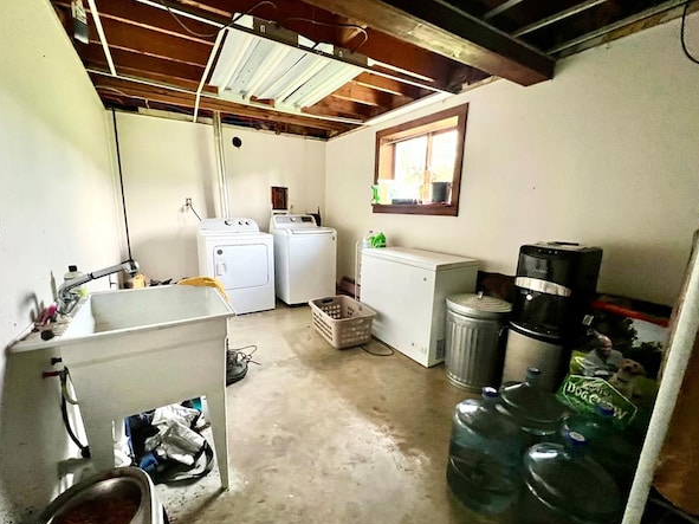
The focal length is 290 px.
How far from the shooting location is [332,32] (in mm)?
1881

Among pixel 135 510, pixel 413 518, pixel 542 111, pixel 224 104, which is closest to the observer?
pixel 135 510

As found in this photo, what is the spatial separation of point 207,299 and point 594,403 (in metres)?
1.94

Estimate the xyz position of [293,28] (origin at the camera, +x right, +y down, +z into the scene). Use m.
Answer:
(-0.34, -1.39, 1.74)

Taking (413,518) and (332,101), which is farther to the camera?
(332,101)

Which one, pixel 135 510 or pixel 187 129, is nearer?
pixel 135 510

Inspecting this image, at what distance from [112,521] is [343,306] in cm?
251

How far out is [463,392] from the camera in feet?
7.08

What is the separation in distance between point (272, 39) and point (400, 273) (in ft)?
6.13

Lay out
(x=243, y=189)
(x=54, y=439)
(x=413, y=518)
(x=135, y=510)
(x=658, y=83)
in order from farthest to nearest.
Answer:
(x=243, y=189) → (x=658, y=83) → (x=413, y=518) → (x=54, y=439) → (x=135, y=510)

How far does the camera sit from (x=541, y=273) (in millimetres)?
1721

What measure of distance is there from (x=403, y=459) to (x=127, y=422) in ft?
4.82

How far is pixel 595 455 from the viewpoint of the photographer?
117 cm

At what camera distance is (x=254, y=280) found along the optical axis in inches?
137

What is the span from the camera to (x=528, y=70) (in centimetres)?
189

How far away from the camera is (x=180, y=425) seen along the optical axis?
5.05ft

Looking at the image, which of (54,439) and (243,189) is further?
(243,189)

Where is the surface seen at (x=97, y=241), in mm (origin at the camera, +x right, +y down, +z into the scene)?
(-2000, -158, 2223)

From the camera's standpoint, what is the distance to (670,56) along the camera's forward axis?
5.16 feet

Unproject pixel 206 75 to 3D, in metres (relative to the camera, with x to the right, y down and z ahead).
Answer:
(-1.17, -1.52, 2.33)

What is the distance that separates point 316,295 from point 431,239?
170 cm

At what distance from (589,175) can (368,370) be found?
2015 millimetres

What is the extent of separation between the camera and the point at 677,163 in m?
1.57
